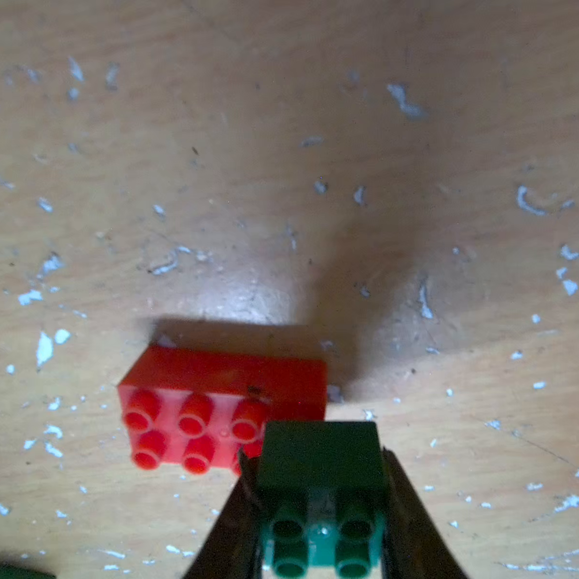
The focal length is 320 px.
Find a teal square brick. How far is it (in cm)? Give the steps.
Pixel: (323, 481)
Edge pixels: (262, 500), (385, 500)
Apparent span = 385 - 262 = 123 px
True span: about 2.8 cm
Distance from the camera = focal length * true span / apparent span = 320 * 2.8 / 123 = 7.3 cm
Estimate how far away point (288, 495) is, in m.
0.074
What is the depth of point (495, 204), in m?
0.089
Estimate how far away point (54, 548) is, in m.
0.171
